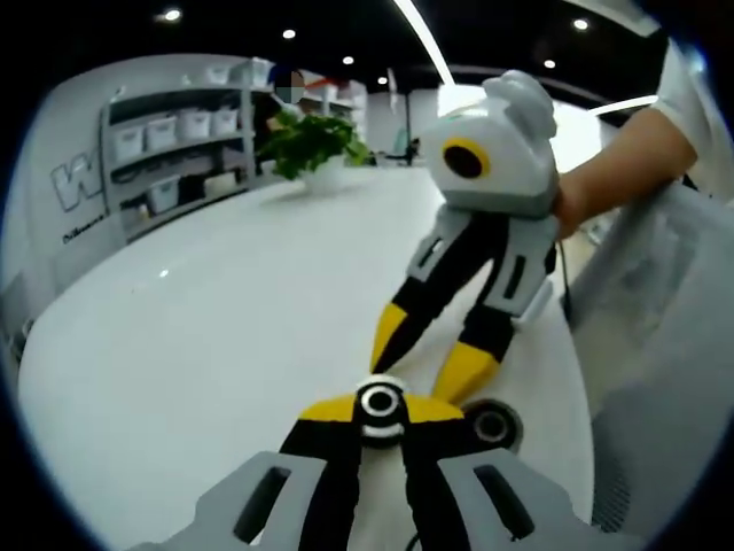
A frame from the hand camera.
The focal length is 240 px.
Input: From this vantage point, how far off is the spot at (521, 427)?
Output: That's 9.7 cm.
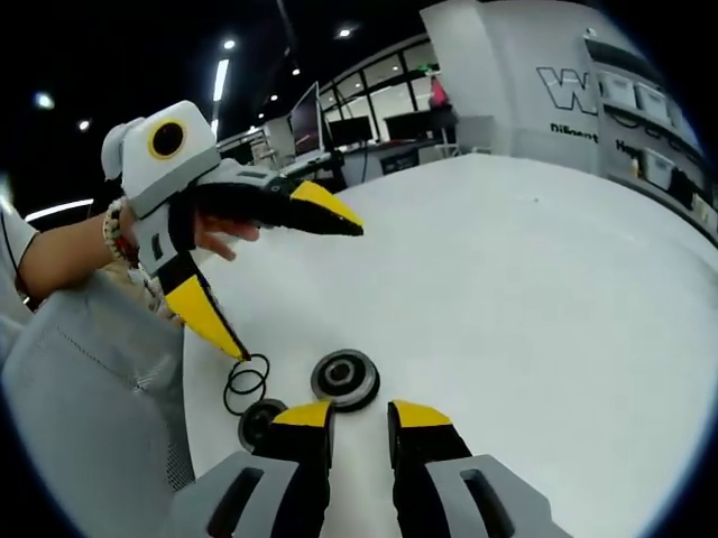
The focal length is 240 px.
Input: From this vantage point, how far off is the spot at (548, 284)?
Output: That's 17.8 cm.
